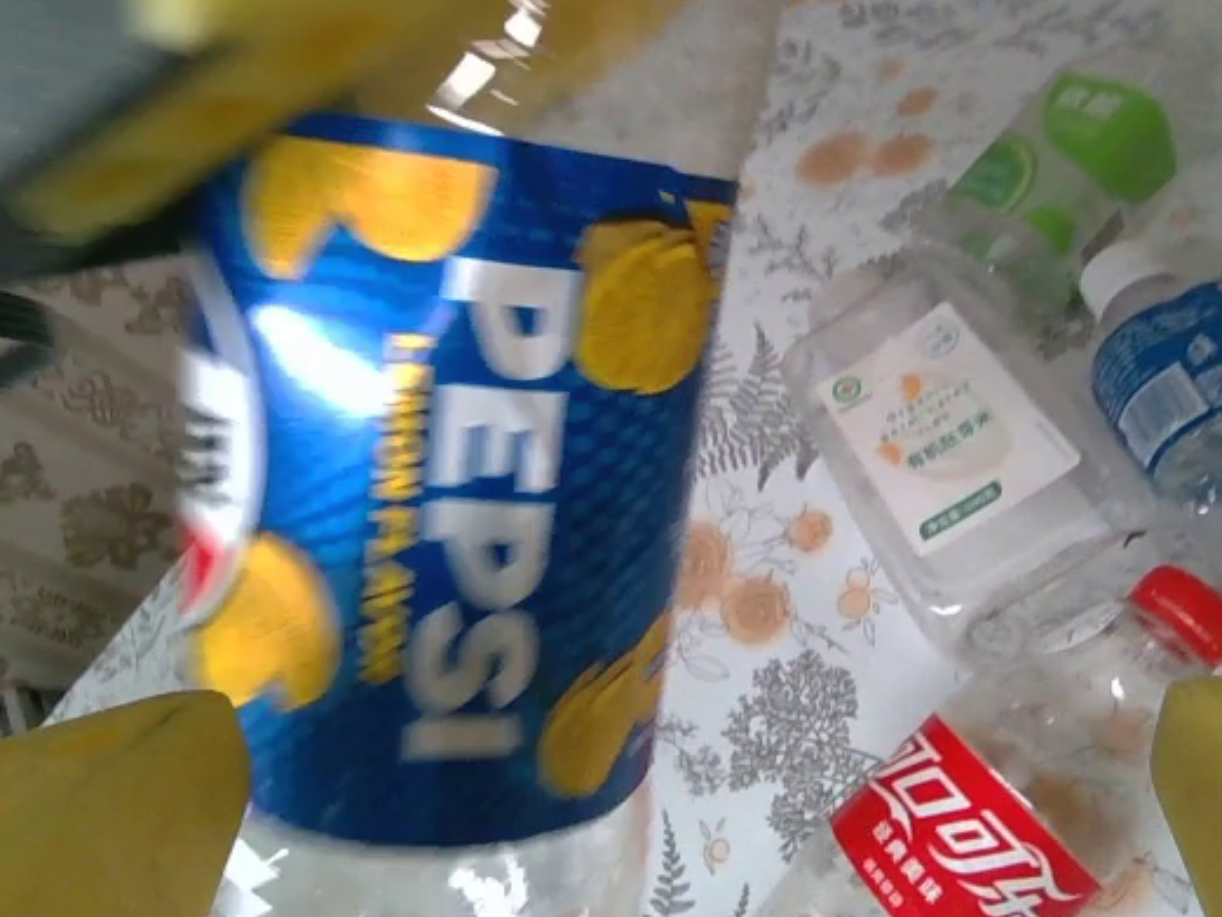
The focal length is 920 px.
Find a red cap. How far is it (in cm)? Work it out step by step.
Position in the image: (1206, 625)
Opposite edges: (1173, 633), (1209, 587)
Apparent size = sqrt((1209 - 1173)**2 + (633 - 587)**2) = 58 px
Physical size ~ 1.7 cm
Depth = focal length * physical size / apparent size = 920 * 1.7 / 58 = 27.0 cm
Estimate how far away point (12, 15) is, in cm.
6.7
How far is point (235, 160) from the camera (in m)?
0.09
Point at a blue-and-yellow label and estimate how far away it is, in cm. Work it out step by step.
Position in the image: (444, 355)
Opposite edges: (373, 843), (476, 137)
Apparent size = sqrt((476 - 373)**2 + (843 - 137)**2) = 713 px
Physical size ~ 7.3 cm
Depth = focal length * physical size / apparent size = 920 * 7.3 / 713 = 9.4 cm
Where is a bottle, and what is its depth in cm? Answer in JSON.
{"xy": [993, 826], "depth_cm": 23.7}
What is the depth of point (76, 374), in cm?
59.3
